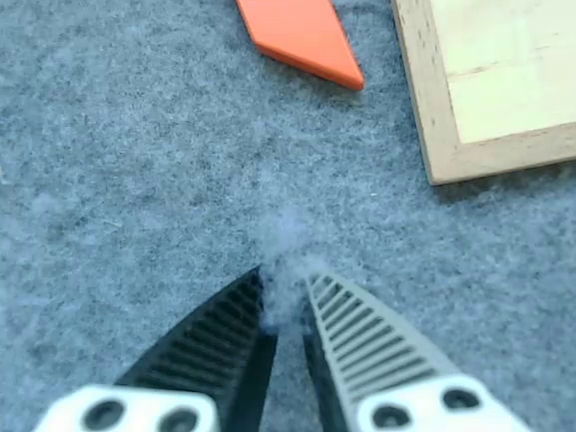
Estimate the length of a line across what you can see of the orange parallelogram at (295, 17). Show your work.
Actual size: about 2.4 cm
Edge pixels: (250, 37), (330, 3)
Size in the image = sqrt((330 - 250)^2 + (37 - 3)^2) = 87 px
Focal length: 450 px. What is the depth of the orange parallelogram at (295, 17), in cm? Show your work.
Depth = focal length * actual size / size in the image = 450 * 2.4 / 87 = 12.4 cm
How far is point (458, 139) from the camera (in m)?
0.120
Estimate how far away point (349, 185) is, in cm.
13.1
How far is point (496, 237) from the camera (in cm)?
12.5
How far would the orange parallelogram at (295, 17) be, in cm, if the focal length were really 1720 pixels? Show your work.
Depth = focal length * actual size / size in the image = 1720 * 2.4 / 87 = 47.4 cm
